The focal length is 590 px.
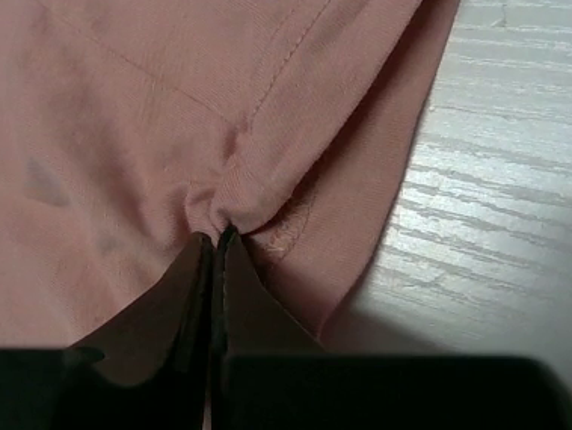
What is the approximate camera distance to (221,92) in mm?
156

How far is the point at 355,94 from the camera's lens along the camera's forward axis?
140 mm

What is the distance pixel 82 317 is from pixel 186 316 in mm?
90

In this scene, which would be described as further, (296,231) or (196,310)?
(296,231)

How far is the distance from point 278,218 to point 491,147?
0.170 ft

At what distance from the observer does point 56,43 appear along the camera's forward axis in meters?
0.182

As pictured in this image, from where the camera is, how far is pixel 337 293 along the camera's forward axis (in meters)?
0.142

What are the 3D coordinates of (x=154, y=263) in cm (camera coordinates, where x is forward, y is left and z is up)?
(16.0, 3.6, -1.3)

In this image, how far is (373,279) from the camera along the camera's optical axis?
0.139m

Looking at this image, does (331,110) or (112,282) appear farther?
(112,282)

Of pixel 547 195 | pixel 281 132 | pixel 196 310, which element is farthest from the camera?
pixel 281 132

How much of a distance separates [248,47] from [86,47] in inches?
2.28

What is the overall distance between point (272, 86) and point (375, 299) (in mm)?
58

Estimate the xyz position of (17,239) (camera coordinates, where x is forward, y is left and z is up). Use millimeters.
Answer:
(183, 86, -8)

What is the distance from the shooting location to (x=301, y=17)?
0.485 feet

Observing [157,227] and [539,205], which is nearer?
[539,205]

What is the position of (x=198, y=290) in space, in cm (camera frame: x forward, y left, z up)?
(10.5, 1.6, -1.3)

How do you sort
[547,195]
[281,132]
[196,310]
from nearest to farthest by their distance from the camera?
1. [196,310]
2. [547,195]
3. [281,132]

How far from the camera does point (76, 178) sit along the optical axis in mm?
171

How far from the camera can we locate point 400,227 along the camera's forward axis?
0.137m

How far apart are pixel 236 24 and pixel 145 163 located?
4.6 centimetres

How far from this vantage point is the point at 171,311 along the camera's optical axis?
0.305ft

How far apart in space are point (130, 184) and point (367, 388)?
0.472ft
